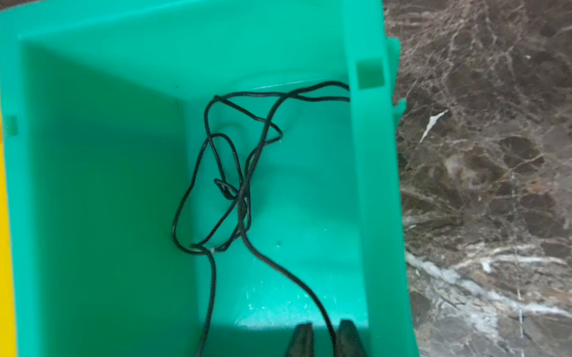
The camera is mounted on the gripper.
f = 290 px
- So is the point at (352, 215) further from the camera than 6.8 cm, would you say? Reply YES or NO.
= YES
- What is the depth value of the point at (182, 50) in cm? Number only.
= 11.2
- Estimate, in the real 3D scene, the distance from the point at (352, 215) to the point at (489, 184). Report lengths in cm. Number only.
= 6.6
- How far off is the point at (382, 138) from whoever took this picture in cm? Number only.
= 6.7
